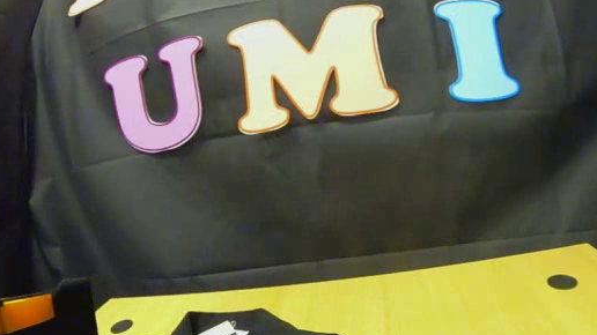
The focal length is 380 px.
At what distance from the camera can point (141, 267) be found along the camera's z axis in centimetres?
93.5

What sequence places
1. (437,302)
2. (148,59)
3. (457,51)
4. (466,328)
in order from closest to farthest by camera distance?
(466,328) → (437,302) → (457,51) → (148,59)

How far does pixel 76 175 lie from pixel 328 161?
2.289 feet

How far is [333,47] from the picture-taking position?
0.810 m

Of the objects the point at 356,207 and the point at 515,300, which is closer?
the point at 515,300

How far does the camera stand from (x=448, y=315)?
459 mm

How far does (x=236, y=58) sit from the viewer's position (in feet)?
2.787

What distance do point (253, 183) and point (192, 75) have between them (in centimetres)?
33.3

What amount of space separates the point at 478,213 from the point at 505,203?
6.9cm

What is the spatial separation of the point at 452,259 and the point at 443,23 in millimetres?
626

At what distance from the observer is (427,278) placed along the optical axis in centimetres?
59.1

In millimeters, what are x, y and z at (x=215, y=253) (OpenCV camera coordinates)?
(-206, 224, 896)

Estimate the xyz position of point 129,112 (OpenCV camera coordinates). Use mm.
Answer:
(-435, -184, 906)

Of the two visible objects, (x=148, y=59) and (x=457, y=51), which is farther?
(x=148, y=59)

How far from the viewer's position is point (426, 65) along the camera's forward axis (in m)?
0.780

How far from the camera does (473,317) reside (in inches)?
17.28

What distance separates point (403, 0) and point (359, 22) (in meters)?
0.117

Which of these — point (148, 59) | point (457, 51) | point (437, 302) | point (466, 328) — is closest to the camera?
point (466, 328)

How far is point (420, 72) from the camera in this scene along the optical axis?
78.3 cm

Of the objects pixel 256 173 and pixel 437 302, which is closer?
pixel 437 302

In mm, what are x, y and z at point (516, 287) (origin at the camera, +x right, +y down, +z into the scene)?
(335, 197, 490)

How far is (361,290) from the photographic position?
60.3 cm

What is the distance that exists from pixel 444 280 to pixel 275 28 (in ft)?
2.296
